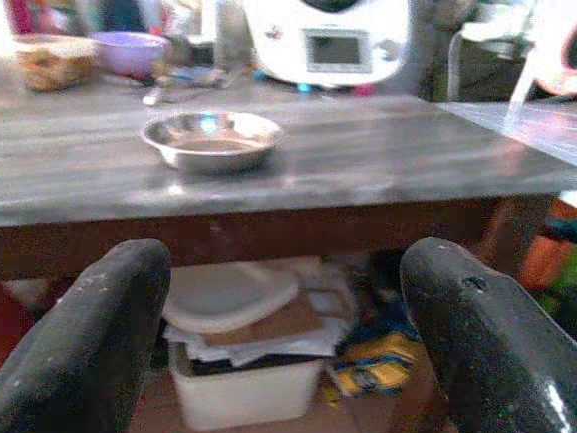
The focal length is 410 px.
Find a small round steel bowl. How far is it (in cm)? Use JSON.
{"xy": [210, 138], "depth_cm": 43.8}
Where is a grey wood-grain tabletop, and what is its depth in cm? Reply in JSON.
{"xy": [358, 161], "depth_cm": 41.1}
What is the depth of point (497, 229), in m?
0.445
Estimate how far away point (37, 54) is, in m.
0.579
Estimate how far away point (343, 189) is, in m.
0.354
